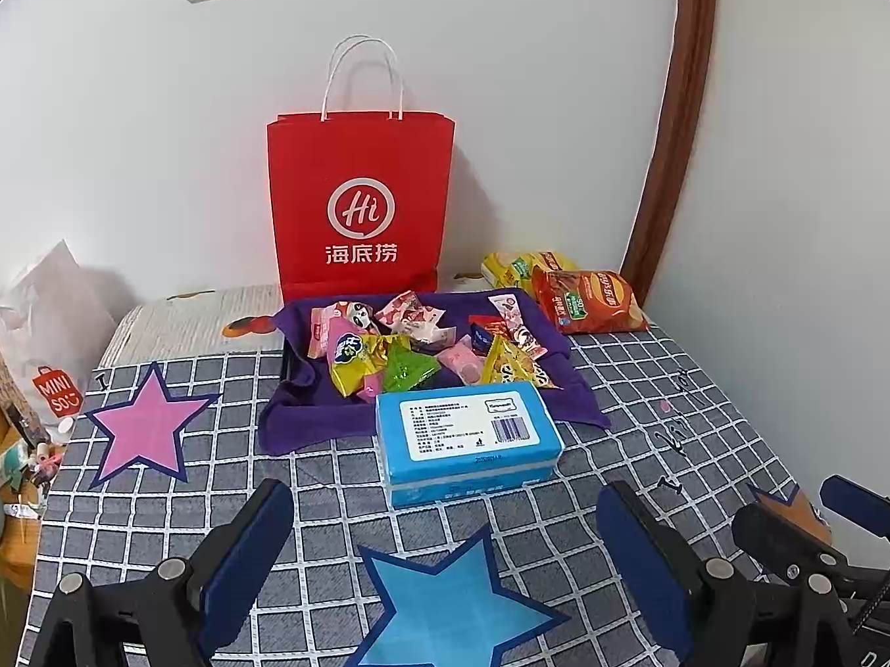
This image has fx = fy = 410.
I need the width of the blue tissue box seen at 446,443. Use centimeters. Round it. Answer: 10 cm
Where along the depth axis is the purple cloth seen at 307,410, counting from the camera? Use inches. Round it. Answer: Somewhere near 15 in.
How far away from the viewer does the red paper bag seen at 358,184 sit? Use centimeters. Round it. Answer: Somewhere near 45 cm.
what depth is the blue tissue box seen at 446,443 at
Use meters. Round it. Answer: Roughly 0.33 m.
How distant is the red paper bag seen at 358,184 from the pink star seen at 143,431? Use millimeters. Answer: About 386 mm.
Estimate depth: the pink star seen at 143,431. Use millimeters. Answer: The depth is 357 mm.
